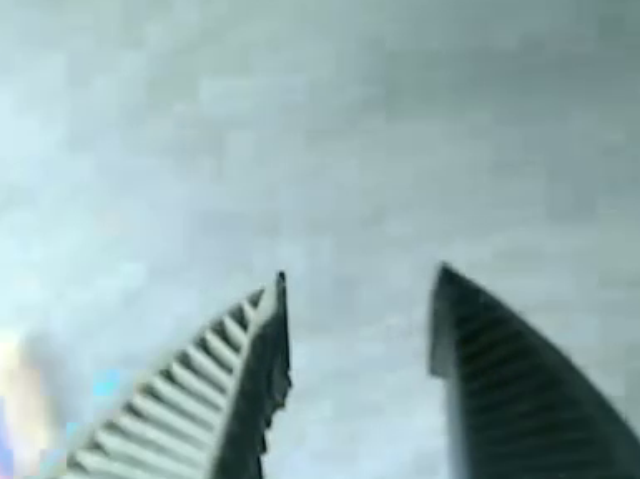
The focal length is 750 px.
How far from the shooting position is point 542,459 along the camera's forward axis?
0.087 meters

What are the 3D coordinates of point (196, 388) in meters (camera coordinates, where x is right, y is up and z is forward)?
(-0.016, -0.019, 0.100)

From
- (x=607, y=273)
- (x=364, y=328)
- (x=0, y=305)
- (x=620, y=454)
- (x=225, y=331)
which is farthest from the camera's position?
(x=0, y=305)

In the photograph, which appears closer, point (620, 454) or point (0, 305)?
point (620, 454)

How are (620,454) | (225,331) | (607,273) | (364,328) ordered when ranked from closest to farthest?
(620,454) → (225,331) → (607,273) → (364,328)

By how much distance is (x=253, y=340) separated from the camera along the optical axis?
4.31 inches

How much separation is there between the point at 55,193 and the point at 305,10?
0.088 meters

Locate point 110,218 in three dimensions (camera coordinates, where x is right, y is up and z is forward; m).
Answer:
(-0.056, 0.006, 0.206)

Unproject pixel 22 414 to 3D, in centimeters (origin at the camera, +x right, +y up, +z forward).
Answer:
(-9.0, -5.3, 23.9)

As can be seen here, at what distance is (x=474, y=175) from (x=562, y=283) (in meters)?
0.033

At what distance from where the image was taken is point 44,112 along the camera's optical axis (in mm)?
202

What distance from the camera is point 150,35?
0.185 metres

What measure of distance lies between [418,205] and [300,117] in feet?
0.116

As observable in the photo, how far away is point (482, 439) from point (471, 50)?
9.7 cm

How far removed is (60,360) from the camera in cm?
22.8

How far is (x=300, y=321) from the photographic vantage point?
200 mm

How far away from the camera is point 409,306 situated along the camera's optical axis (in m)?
0.189

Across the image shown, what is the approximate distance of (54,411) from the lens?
235 millimetres

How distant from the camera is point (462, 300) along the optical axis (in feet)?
0.388

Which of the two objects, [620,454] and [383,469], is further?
[383,469]

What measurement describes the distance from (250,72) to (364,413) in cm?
9.4

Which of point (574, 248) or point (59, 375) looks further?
point (59, 375)

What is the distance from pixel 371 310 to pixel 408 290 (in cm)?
1.1
